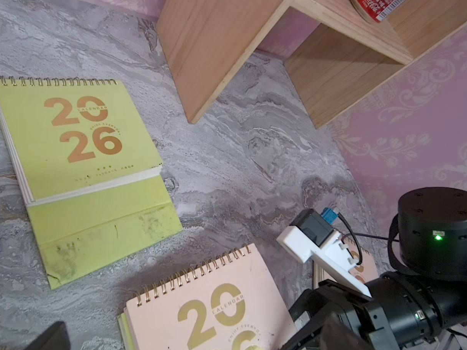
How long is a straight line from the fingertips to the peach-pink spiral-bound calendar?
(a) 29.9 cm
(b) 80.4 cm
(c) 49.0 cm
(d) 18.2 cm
(d)

